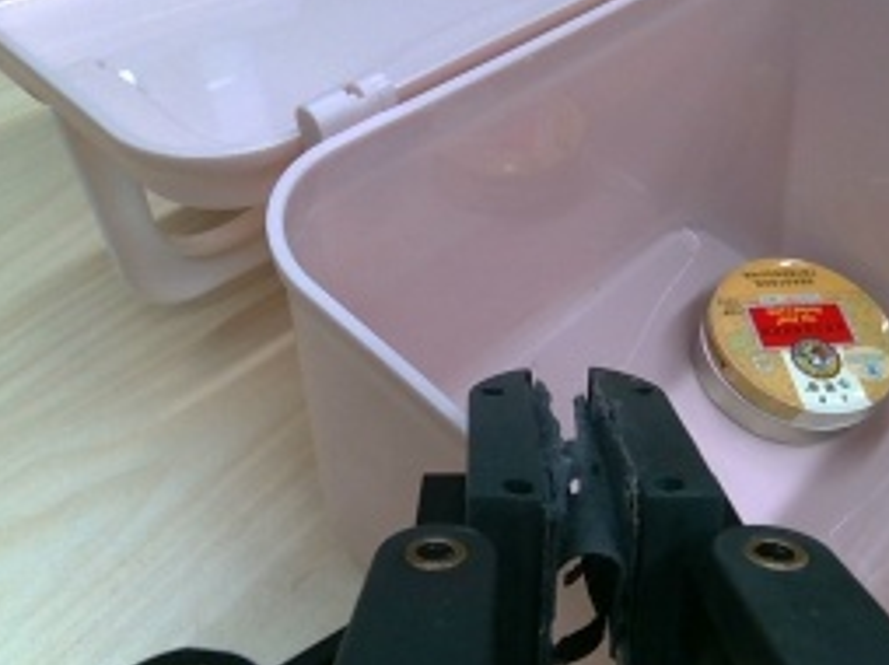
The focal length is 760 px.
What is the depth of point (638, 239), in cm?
30.8
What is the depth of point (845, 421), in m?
0.261
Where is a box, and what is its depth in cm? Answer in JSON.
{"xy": [866, 127], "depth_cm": 25.6}
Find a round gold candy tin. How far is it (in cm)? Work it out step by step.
Pixel: (799, 341)
Opposite edges: (723, 280), (862, 419)
Size in the image = sqrt((862 - 723)^2 + (419 - 280)^2) = 197 px
Real size ≈ 6.9 cm
Distance = focal length * real size / size in the image = 760 * 6.9 / 197 = 26.6 cm
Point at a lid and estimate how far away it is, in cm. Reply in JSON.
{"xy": [190, 61], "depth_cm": 21.5}
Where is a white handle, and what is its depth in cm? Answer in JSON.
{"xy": [173, 267], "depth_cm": 24.5}
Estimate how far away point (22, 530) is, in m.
0.224
